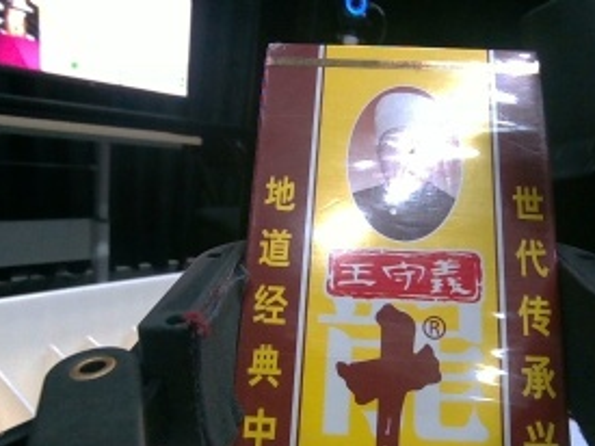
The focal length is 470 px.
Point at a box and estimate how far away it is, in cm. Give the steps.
Location: (399, 377)
Edge pixels: (249, 282), (557, 282)
Size in the image = 557 - 249 = 308 px
Real size: about 5.2 cm
Depth = focal length * real size / size in the image = 470 * 5.2 / 308 = 7.9 cm
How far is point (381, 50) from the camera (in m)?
0.09
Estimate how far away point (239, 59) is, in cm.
208.4
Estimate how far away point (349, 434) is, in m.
0.07
